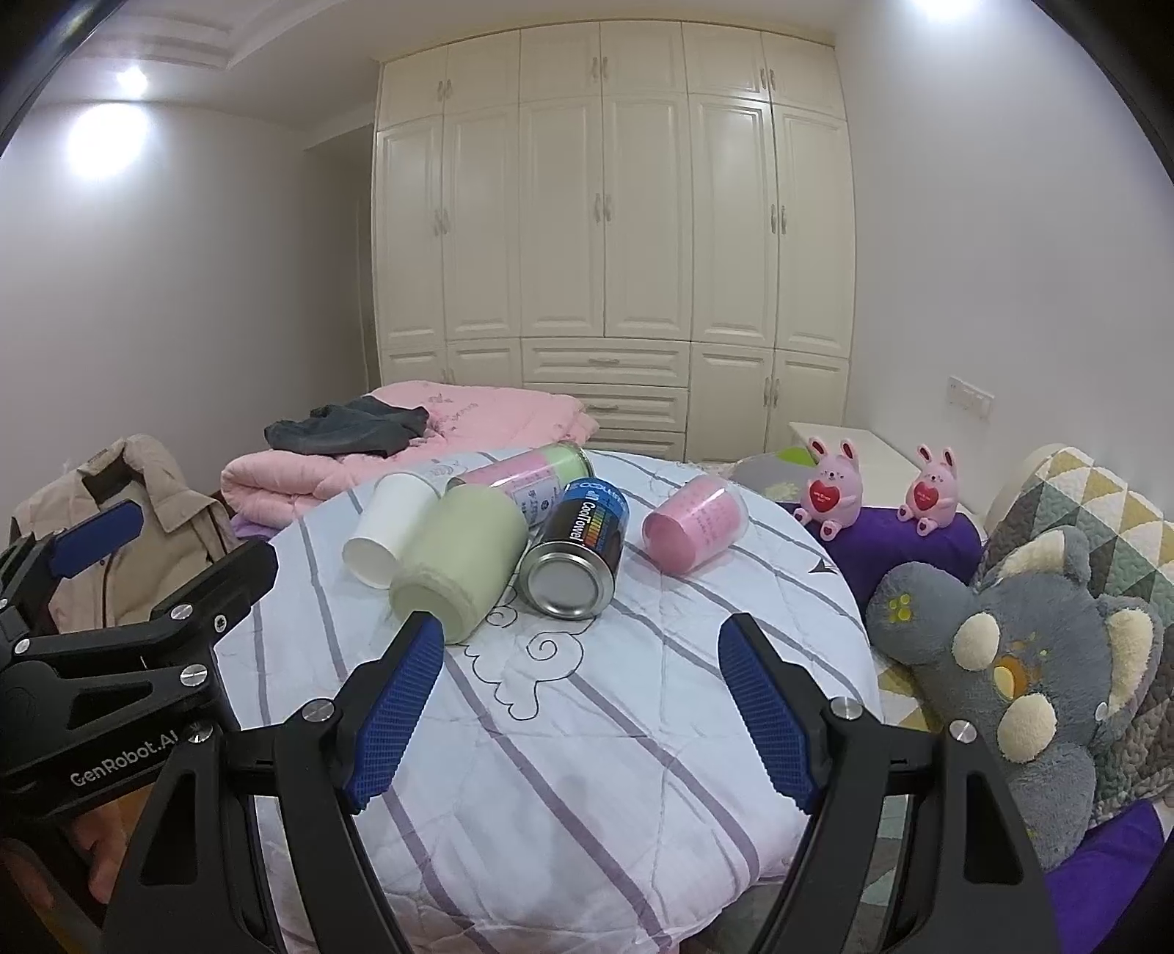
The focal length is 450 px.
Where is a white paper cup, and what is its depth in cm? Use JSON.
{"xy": [401, 501], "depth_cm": 35.2}
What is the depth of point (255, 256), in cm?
206.5
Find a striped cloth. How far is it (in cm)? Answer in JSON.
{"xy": [580, 796], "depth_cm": 18.0}
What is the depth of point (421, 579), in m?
0.256
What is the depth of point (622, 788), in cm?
18.3
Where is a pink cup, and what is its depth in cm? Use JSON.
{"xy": [703, 518], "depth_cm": 34.0}
